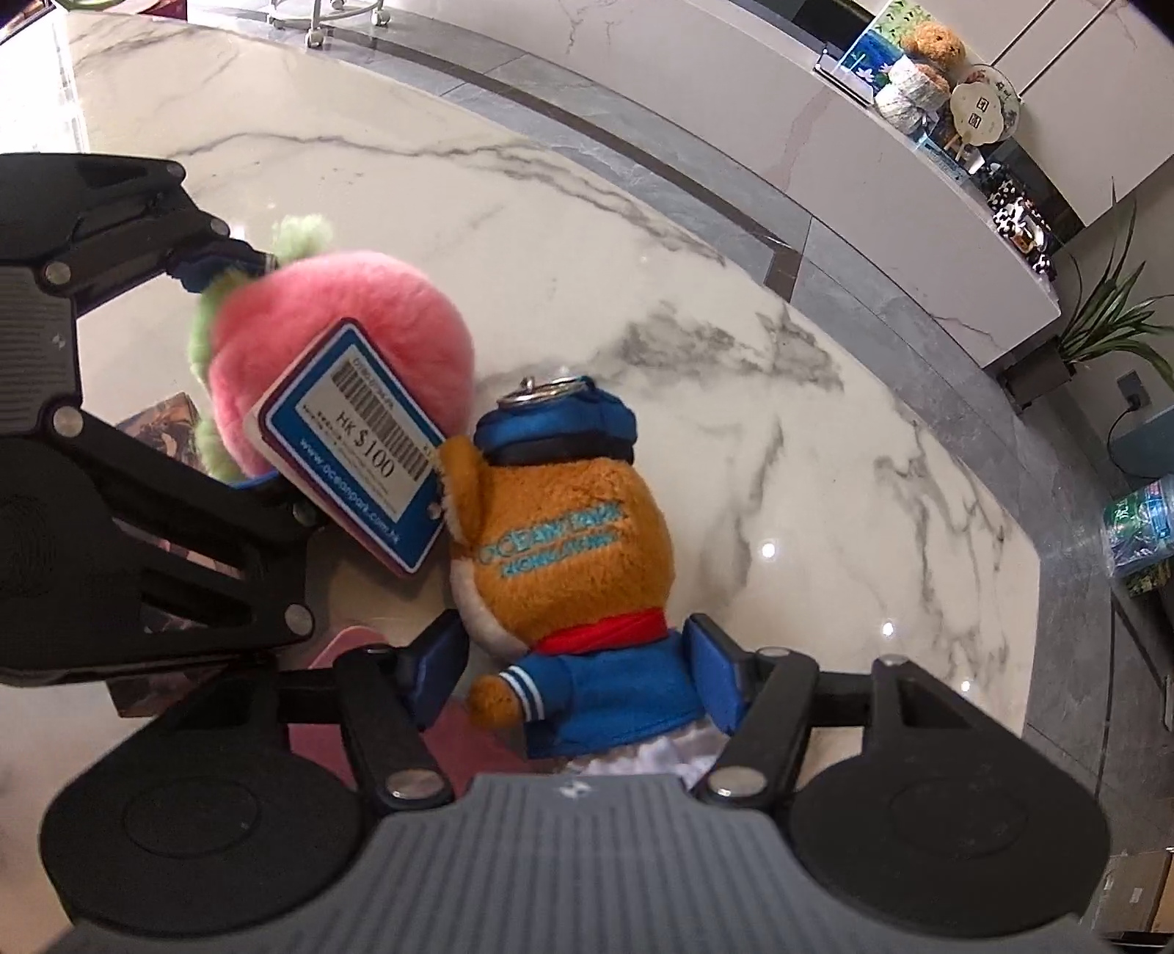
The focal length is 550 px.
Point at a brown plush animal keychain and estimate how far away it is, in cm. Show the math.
Pixel: (560, 534)
Endpoints: (464, 622), (673, 565)
Size in pixels = √((673 - 464)² + (622 - 565)²) = 217 px
Physical size ≈ 5.5 cm
Distance from the camera = focal length · physical size / size in pixels = 550 · 5.5 / 217 = 13.9 cm
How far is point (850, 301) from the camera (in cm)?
100.3
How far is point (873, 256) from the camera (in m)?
1.079
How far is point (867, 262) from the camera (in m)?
1.094
